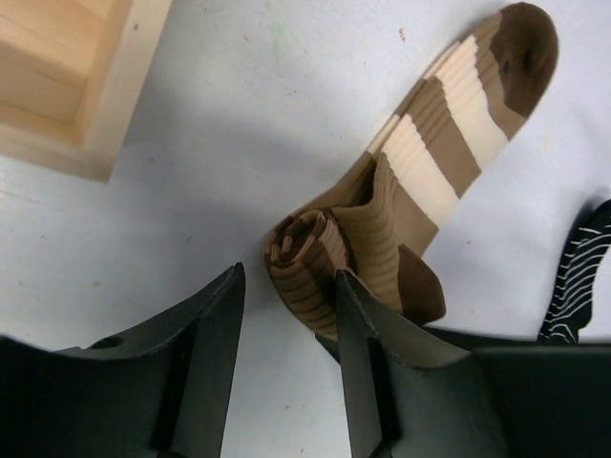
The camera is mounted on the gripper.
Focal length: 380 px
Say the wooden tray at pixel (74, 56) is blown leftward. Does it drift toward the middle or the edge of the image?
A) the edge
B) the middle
A
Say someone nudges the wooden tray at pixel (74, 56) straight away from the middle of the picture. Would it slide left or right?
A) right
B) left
B
